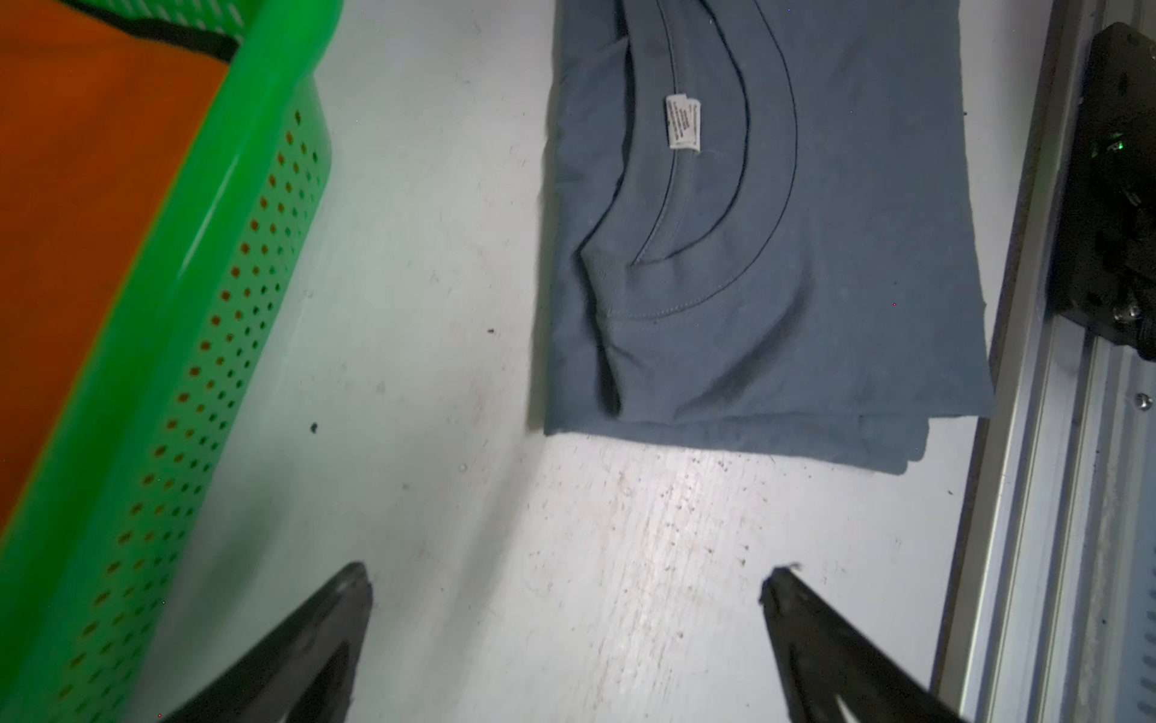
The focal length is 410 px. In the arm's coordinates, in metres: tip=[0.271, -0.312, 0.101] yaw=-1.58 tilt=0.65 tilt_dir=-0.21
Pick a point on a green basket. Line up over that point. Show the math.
Green basket: at (110, 503)
Going straight down, the gripper lands at: (545, 512)
Gap right in the image ~ -0.098 m
Gap up in the image ~ 0.020 m
Image right, in the arm's axes = (cos(yaw), sin(yaw)) = (cos(-1.58), sin(-1.58)) = (-0.009, -1.000)
Image up, in the arm's axes = (-sin(yaw), cos(yaw)) = (1.000, -0.009)
Move = gap right * image right + gap up * image up = -0.098 * (-0.009, -1.000) + 0.020 * (1.000, -0.009) = (0.021, 0.098) m
Goal = tip + move = (0.271, -0.312) + (0.021, 0.098) = (0.292, -0.214) m
Distance to move = sqrt(0.021**2 + 0.098**2) = 0.100 m
Already lined up (within 0.02 m)? 0.100 >= 0.02, so no
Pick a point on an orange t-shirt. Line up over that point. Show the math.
Orange t-shirt: at (106, 96)
Going straight down, the gripper lands at: (545, 512)
Gap right in the image ~ -0.160 m
Gap up in the image ~ 0.144 m
Image right, in the arm's axes = (cos(yaw), sin(yaw)) = (cos(-1.58), sin(-1.58)) = (-0.009, -1.000)
Image up, in the arm's axes = (-sin(yaw), cos(yaw)) = (1.000, -0.009)
Move = gap right * image right + gap up * image up = -0.160 * (-0.009, -1.000) + 0.144 * (1.000, -0.009) = (0.145, 0.159) m
Goal = tip + move = (0.271, -0.312) + (0.145, 0.159) = (0.416, -0.153) m
Distance to move = sqrt(0.145**2 + 0.159**2) = 0.215 m
Already lined up (within 0.02 m)? 0.215 >= 0.02, so no
